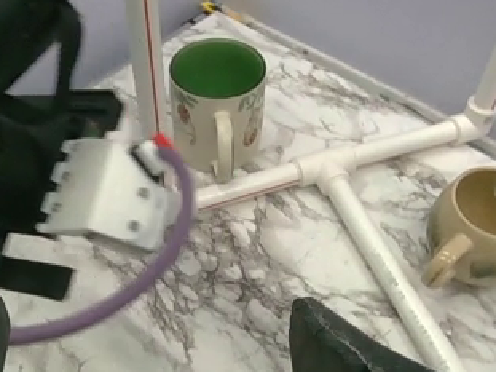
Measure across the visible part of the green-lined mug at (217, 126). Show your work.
Real size ≈ 15.7 cm
Endpoints: (217, 39), (217, 179)
Apparent size = 179 - 39 = 140 px
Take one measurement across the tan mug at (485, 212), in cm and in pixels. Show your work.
Real size ≈ 10.9 cm
Endpoints: (485, 168), (485, 284)
Apparent size = 284 - 168 = 116 px
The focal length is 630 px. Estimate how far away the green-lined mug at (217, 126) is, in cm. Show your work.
Distance from the camera = focal length · real size / apparent size = 630 · 15.7 / 140 = 70.7 cm
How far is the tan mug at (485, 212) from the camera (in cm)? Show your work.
Distance from the camera = focal length · real size / apparent size = 630 · 10.9 / 116 = 59.2 cm
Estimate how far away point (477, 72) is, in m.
0.696
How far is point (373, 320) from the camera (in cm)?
59.2
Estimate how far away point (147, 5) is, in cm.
45.5
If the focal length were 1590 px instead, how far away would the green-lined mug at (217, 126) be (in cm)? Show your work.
Distance from the camera = focal length · real size / apparent size = 1590 · 15.7 / 140 = 178.3 cm
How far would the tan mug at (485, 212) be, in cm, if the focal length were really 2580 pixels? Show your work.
Distance from the camera = focal length · real size / apparent size = 2580 · 10.9 / 116 = 242.4 cm
